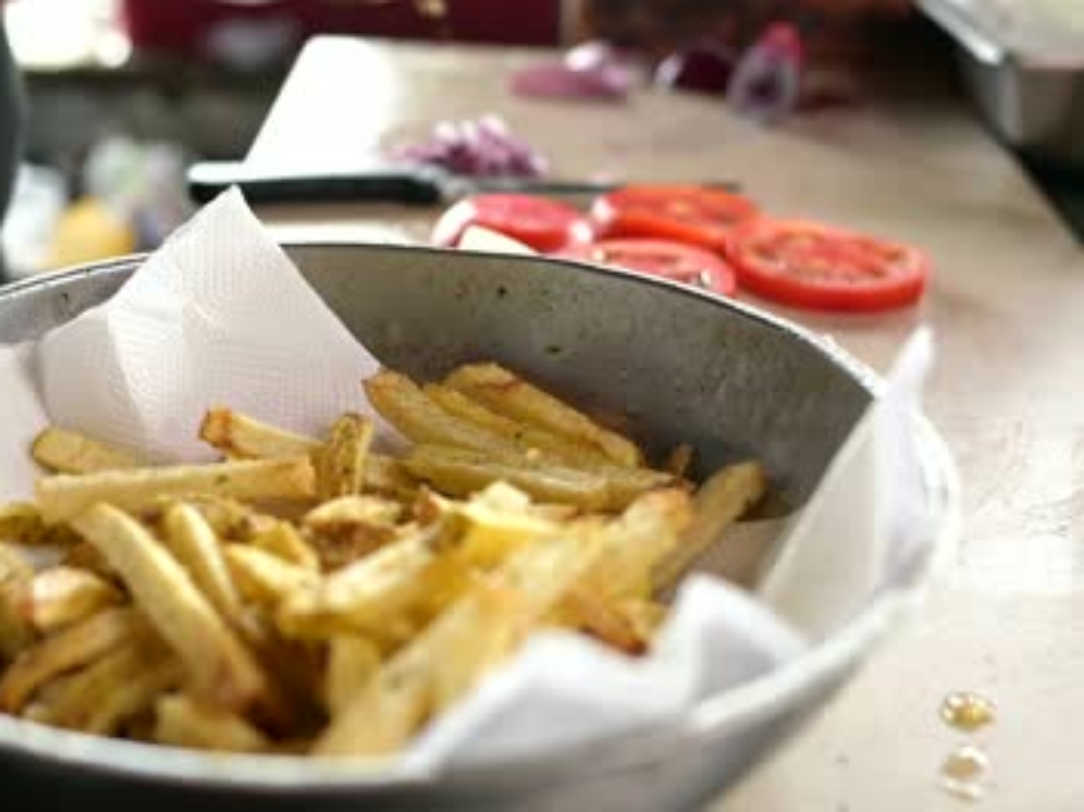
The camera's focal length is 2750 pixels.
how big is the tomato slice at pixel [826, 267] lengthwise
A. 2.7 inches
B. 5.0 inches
A
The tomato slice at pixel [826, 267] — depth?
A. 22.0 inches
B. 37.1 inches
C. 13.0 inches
B
